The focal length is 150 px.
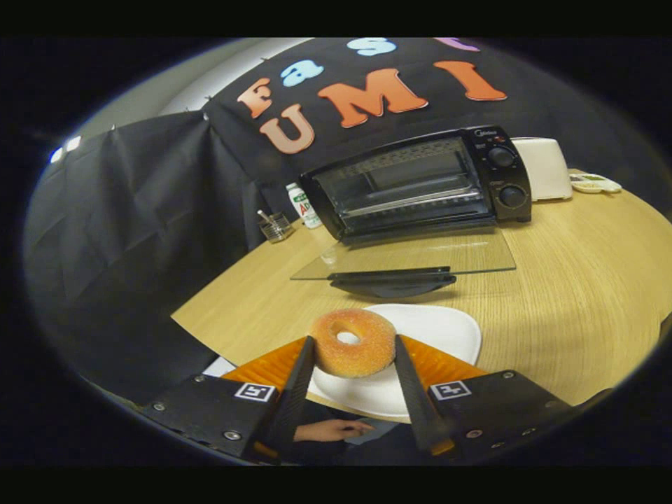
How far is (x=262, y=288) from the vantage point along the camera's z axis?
370 millimetres

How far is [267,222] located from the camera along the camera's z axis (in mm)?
604

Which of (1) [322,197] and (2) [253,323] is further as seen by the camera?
(1) [322,197]

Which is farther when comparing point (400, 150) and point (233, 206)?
point (233, 206)

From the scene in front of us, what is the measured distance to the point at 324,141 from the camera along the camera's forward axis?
729 millimetres

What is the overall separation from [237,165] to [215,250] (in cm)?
52.5

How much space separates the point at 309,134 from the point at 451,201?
834 mm

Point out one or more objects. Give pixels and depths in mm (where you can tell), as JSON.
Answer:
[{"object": "white appliance", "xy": [543, 168]}, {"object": "glass jar", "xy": [275, 226]}, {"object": "white plate", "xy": [439, 329]}, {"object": "small bottle", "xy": [304, 205], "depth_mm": 639}, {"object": "black toaster oven", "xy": [422, 183]}, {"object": "sugared doughnut", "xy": [353, 344]}]

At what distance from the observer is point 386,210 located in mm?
426

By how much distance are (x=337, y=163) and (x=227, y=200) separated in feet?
2.328

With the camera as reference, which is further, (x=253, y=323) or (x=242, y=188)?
(x=242, y=188)

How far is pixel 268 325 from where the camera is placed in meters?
0.253

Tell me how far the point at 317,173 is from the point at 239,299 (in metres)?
0.432

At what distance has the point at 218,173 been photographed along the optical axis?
2.028 feet

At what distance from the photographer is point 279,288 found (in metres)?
0.349

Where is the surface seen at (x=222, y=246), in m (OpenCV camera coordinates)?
(-0.657, -0.033, 0.697)

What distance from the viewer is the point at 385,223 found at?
0.447m

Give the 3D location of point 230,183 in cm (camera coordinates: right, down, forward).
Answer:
(-62.1, -40.8, 67.2)
